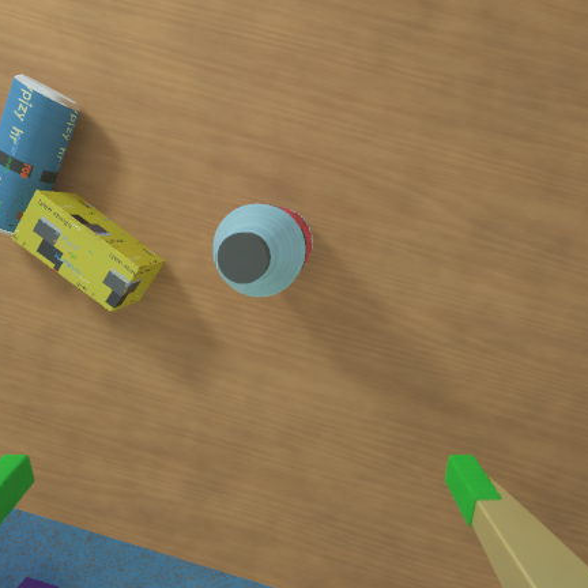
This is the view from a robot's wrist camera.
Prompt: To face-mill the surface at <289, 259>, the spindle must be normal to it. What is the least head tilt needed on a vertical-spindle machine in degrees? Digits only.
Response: 60

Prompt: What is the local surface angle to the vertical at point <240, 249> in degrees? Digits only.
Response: 90

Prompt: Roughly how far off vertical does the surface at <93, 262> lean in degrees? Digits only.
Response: 90

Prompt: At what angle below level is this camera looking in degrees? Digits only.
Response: 79

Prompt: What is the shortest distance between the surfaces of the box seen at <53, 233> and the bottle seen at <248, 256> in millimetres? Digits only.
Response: 85

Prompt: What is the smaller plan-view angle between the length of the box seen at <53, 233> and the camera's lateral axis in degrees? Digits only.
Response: 37

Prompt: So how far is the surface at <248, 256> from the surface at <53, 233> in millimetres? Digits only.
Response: 226

